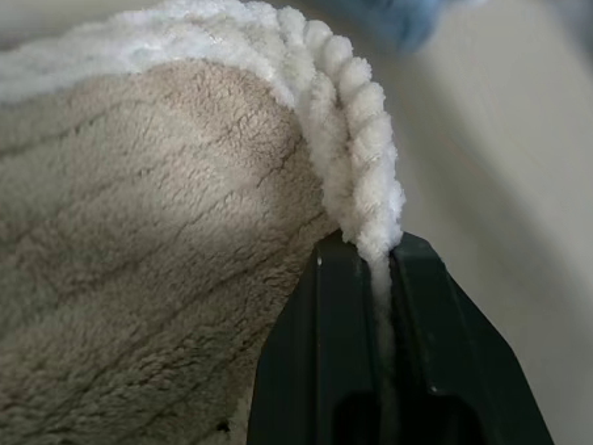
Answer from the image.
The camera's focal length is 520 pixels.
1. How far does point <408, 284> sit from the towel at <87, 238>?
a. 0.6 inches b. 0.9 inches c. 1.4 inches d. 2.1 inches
d.
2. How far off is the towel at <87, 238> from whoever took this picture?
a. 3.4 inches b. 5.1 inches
a.
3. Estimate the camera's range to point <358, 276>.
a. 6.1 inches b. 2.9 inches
b.
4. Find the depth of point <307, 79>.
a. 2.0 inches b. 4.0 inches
b.
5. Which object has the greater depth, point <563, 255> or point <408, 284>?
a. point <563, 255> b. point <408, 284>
a.
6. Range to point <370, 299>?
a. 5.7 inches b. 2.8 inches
b.
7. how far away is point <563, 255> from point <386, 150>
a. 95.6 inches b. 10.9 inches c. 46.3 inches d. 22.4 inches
b.
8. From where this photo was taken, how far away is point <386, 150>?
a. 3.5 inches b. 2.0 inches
a.
